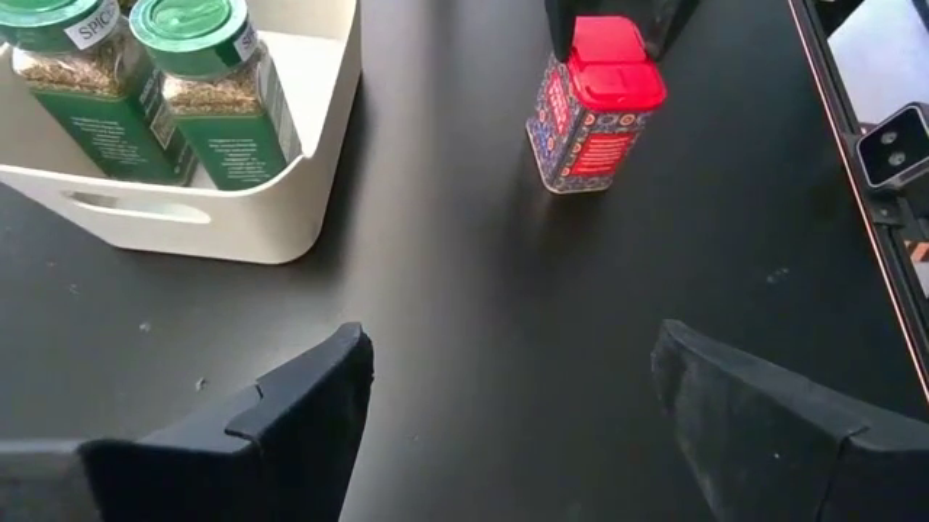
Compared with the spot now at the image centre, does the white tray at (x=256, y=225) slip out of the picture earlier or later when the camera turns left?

later

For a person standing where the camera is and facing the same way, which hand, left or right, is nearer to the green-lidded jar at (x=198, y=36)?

left

